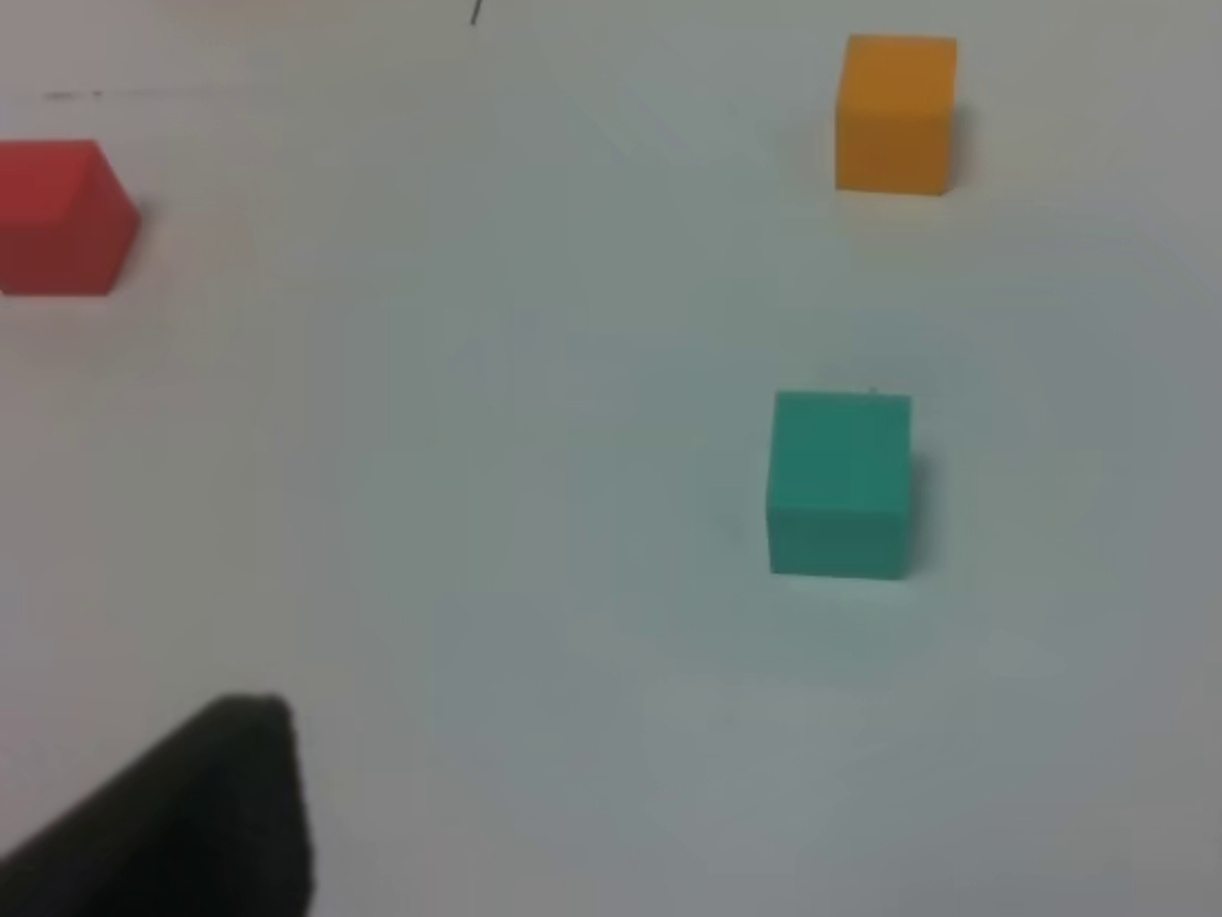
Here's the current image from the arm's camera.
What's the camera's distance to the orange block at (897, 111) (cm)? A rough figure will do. about 48 cm
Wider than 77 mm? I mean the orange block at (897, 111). no
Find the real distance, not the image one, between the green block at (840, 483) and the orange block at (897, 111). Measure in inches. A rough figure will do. about 6 in
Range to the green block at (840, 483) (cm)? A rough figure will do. about 39 cm
